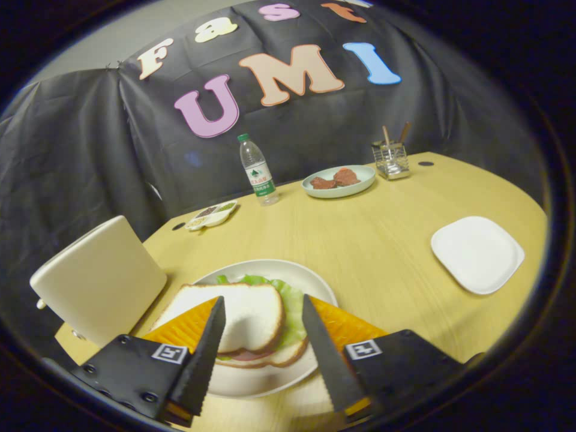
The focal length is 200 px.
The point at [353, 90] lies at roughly 63 centimetres from the camera.
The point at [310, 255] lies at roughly 31 centimetres from the camera.
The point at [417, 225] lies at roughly 30 centimetres from the camera.
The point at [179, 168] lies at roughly 86 centimetres from the camera.
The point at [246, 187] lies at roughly 90 centimetres from the camera.
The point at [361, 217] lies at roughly 39 centimetres from the camera.
